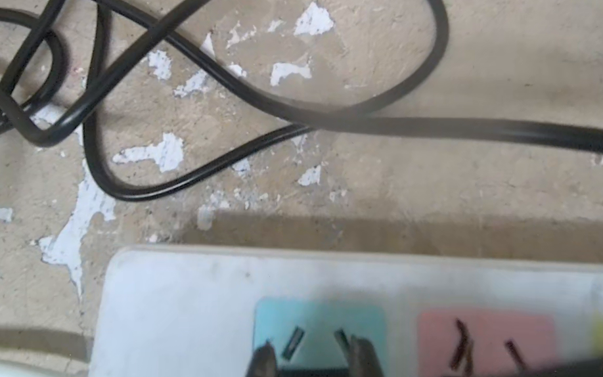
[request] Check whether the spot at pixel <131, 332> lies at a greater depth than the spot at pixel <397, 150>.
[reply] No
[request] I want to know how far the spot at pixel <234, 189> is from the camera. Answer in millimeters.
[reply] Roughly 160mm from the viewpoint.
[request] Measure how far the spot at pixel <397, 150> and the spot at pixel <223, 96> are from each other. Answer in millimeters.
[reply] About 68mm, straight-line.
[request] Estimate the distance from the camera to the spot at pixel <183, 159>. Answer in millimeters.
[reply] I'd say 163mm.
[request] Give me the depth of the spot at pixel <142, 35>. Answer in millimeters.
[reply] About 160mm.
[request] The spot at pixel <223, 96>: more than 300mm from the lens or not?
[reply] No
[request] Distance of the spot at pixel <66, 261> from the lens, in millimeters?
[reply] That's 159mm.
